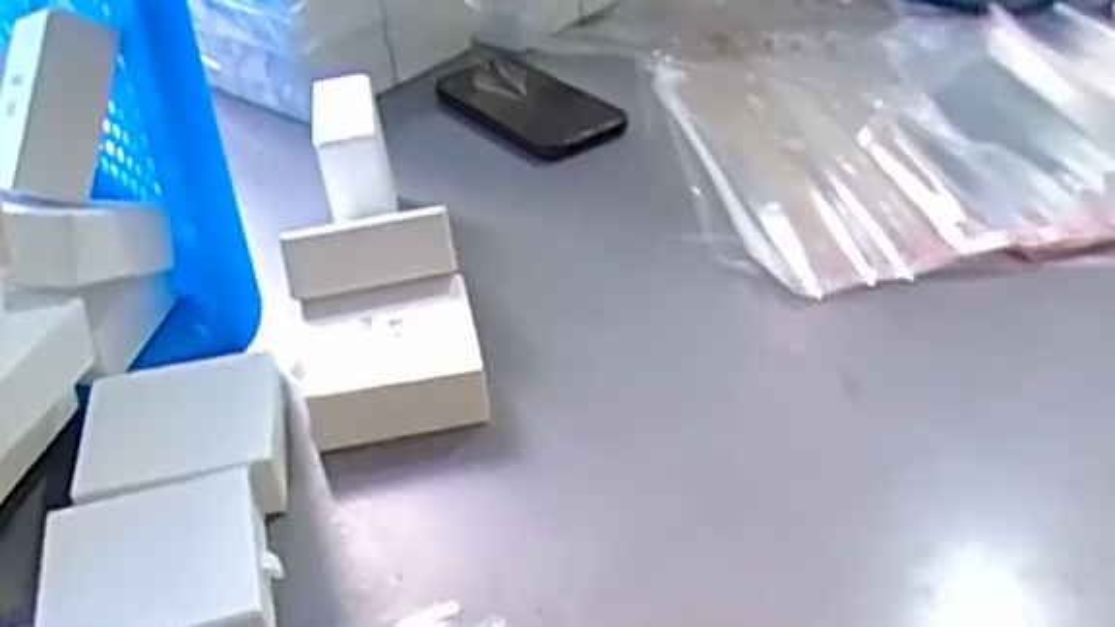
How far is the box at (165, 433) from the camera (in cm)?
59.2
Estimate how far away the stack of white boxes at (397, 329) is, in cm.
63.2
